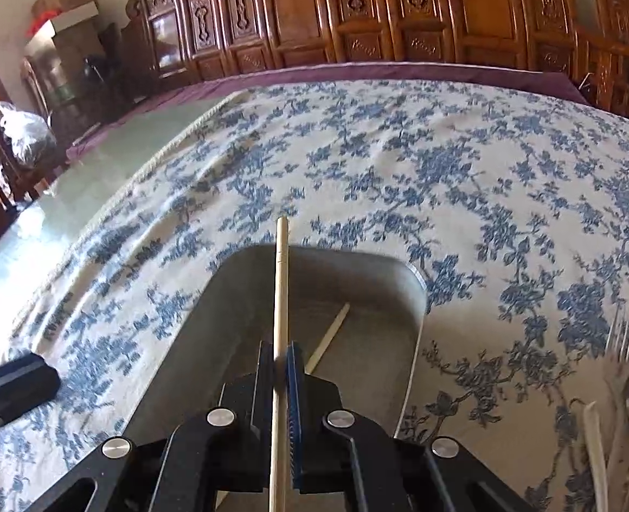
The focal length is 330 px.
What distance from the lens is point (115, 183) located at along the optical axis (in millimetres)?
474

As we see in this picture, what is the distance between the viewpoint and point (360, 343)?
201mm

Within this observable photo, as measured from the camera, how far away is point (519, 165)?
30.5 cm

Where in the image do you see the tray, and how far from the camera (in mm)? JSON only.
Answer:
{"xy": [412, 284], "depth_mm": 171}

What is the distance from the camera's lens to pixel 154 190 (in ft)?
1.343

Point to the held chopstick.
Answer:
[280, 295]

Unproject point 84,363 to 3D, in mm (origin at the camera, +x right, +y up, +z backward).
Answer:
(-197, -92, -228)

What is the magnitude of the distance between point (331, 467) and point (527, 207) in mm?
287

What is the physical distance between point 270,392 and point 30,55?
214.8 centimetres

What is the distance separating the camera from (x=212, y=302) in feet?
0.628

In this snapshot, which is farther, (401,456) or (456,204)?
(456,204)

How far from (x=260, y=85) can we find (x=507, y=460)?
119.9 cm

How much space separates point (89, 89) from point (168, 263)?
66.65 inches

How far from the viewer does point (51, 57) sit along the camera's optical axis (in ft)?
3.702

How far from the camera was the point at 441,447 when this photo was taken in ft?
0.221

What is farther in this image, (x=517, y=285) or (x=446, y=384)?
(x=517, y=285)

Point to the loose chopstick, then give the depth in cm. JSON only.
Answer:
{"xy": [328, 339], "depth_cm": 20.7}

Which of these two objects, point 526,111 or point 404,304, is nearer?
point 404,304

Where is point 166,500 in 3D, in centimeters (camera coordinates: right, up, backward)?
(-2.7, -4.6, -4.6)

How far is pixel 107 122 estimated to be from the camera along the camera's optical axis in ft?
4.272
